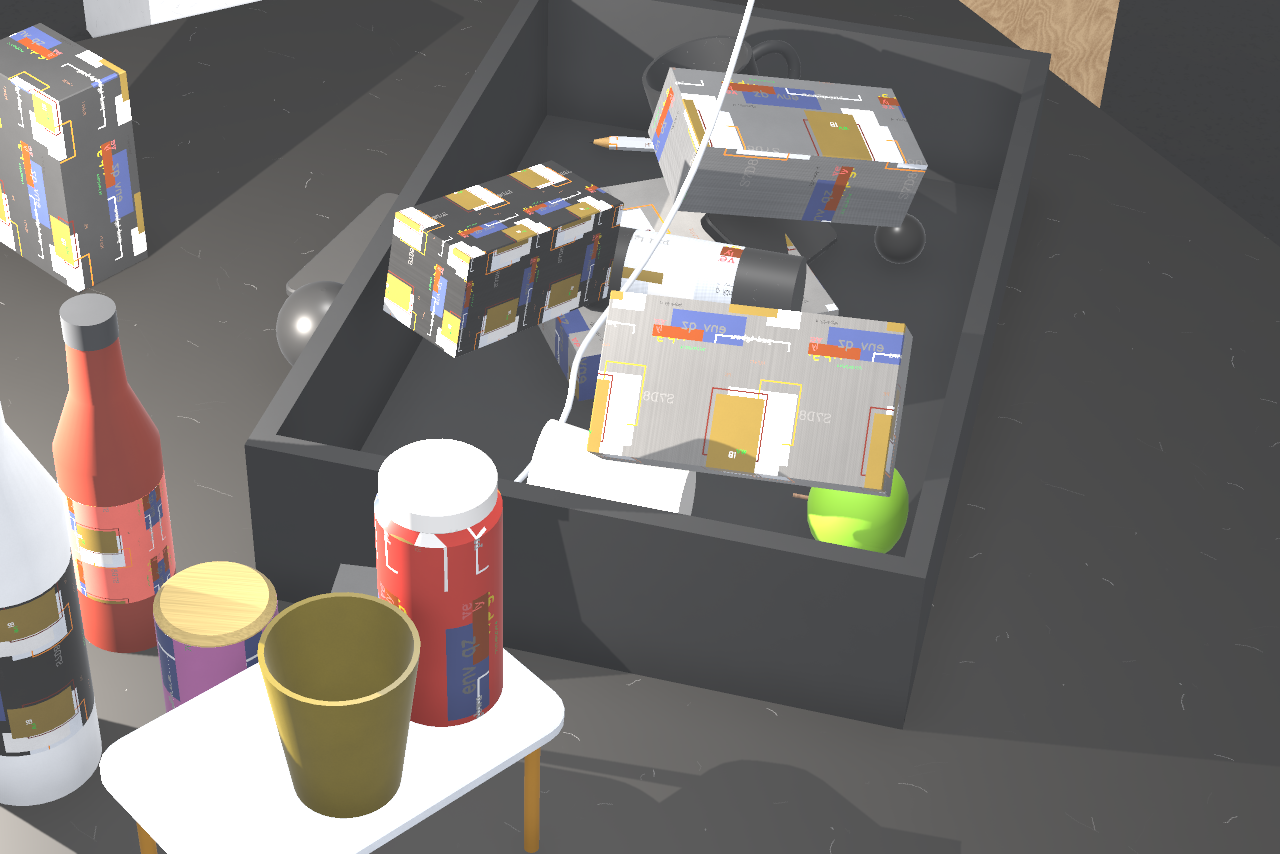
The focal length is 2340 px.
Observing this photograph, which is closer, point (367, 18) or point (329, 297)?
point (329, 297)

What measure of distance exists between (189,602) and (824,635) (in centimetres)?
35.7

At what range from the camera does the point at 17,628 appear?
121.8cm

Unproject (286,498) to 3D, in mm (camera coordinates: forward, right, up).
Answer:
(1379, -208, -42)

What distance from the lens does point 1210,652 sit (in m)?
1.427

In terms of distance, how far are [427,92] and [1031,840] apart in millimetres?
872

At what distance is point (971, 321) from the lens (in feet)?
4.858

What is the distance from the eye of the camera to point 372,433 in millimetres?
1557

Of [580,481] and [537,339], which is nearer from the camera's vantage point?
[580,481]

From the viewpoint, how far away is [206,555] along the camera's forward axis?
1463mm

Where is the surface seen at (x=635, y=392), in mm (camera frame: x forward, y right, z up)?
(1391, -3, 20)

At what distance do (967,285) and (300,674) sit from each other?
71.7 centimetres

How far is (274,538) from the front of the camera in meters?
1.403

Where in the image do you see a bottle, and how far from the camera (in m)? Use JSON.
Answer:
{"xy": [110, 484], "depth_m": 1.313}

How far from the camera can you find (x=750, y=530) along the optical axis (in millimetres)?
1318

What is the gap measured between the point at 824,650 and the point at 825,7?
33.47 inches

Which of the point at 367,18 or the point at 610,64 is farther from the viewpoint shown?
the point at 367,18

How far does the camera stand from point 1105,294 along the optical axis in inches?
67.56
